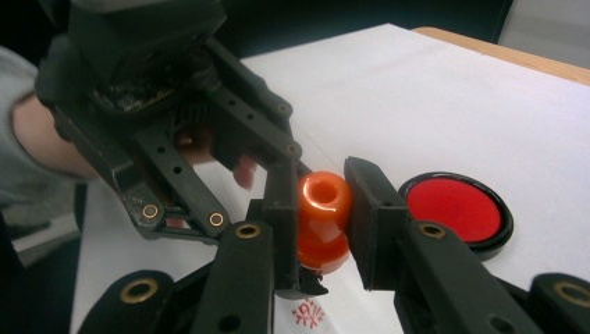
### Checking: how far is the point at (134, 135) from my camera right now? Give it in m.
0.111

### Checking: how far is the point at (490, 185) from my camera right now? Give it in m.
0.223

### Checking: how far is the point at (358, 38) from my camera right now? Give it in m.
0.498

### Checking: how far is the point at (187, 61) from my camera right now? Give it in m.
0.124

